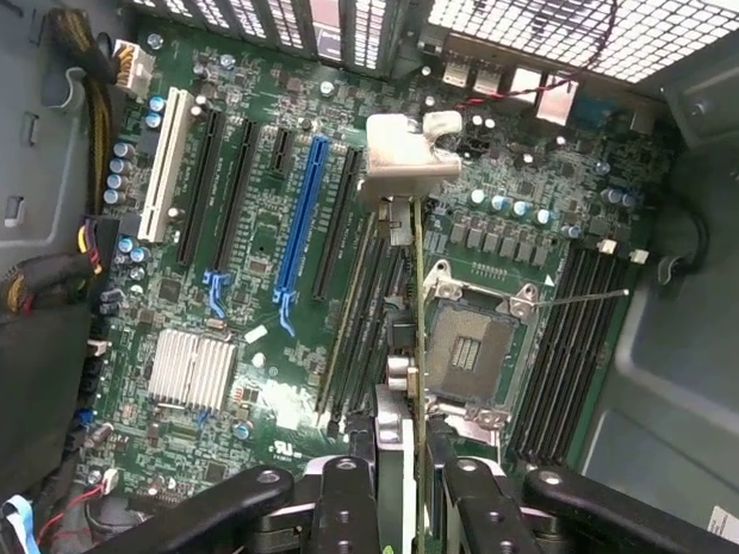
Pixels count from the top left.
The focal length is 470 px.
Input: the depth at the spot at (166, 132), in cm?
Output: ~25.6 cm
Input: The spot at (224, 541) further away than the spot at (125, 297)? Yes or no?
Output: No
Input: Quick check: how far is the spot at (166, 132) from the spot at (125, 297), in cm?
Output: ~9.9 cm
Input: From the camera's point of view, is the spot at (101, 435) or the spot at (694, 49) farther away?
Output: The spot at (101, 435)
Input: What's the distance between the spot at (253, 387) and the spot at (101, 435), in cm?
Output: ~9.4 cm
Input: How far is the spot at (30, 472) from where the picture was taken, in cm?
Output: ~23.3 cm
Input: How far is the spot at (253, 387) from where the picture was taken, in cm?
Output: ~28.5 cm
